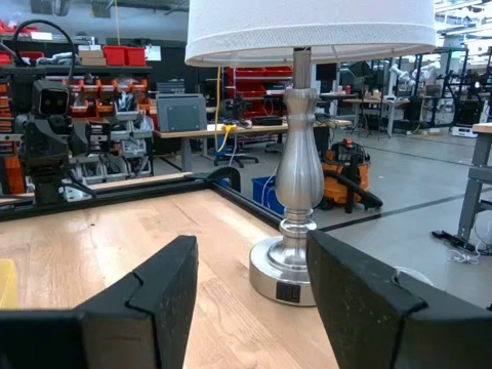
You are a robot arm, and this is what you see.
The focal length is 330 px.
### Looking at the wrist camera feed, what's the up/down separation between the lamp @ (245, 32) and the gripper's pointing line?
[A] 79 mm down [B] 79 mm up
[B]

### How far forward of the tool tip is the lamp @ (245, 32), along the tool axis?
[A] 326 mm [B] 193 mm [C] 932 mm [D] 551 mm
[B]

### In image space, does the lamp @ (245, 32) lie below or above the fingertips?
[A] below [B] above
[B]

